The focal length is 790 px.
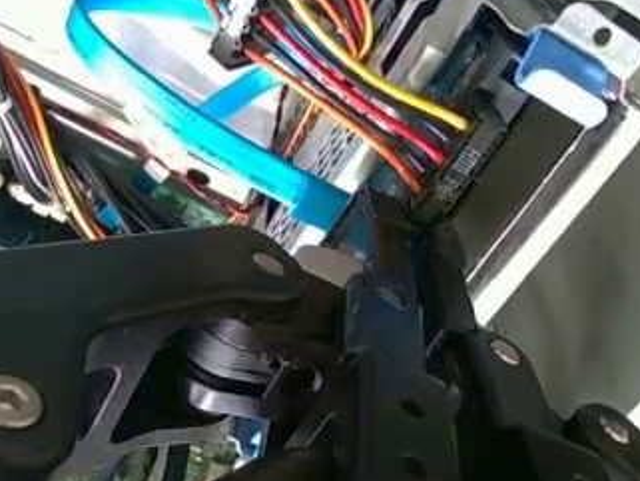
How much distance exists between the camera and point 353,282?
0.390ft

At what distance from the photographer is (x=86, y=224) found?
0.262 metres

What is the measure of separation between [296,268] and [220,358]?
1.8cm

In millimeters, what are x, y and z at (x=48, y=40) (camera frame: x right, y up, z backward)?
(-100, 73, -300)

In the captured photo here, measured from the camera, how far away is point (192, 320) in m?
0.099

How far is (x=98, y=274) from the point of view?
3.65 inches

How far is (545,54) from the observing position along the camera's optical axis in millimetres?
140

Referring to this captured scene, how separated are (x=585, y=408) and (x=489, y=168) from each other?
0.054 m

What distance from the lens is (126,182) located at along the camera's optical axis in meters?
0.258

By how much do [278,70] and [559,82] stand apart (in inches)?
2.05

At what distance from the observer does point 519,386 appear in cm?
11.6

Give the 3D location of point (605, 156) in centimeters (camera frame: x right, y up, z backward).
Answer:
(5.5, 1.6, -15.1)

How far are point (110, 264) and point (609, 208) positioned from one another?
198 mm

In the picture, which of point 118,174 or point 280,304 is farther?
point 118,174

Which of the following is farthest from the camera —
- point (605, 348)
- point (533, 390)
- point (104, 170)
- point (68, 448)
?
point (104, 170)

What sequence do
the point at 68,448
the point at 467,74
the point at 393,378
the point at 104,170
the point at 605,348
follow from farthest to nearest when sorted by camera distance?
the point at 104,170 > the point at 605,348 > the point at 467,74 > the point at 393,378 > the point at 68,448

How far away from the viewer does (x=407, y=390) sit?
9.2 centimetres

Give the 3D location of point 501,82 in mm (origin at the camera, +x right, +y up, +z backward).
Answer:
(34, 29, -149)

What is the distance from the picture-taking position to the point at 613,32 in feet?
0.443

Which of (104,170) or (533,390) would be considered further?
(104,170)

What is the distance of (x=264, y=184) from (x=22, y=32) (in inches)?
7.22

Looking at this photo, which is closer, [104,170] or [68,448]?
[68,448]

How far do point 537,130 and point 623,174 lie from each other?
0.382 ft
